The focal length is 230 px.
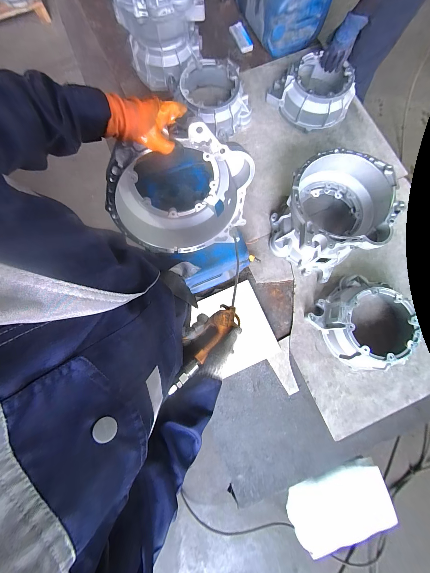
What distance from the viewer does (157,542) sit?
0.912 feet

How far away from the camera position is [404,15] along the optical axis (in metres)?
0.857

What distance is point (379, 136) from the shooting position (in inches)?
39.55

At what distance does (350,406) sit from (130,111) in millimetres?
1038

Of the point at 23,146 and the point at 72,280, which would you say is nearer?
the point at 72,280

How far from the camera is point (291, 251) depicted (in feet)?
2.852

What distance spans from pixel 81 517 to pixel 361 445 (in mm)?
968

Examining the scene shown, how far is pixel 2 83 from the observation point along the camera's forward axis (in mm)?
274

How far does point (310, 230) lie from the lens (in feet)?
2.256

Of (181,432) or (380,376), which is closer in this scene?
(181,432)

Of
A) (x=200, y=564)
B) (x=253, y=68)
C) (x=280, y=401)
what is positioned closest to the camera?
(x=280, y=401)

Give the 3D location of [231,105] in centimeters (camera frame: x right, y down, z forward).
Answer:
(6.7, -74.7, 93.8)

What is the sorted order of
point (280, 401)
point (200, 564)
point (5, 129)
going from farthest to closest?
1. point (200, 564)
2. point (280, 401)
3. point (5, 129)

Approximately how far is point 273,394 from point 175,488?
593 mm

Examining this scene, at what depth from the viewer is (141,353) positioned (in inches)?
8.45

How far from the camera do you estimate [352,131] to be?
101.6 centimetres

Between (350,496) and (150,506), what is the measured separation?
1067 millimetres

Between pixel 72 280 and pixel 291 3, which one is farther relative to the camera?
pixel 291 3

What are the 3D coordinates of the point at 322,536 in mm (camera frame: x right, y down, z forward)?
(379, 879, 798)

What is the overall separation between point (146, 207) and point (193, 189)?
177 mm

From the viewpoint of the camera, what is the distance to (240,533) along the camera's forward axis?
93.8 centimetres

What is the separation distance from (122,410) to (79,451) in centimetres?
3.4

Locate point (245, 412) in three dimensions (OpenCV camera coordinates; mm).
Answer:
(109, 451, 813)
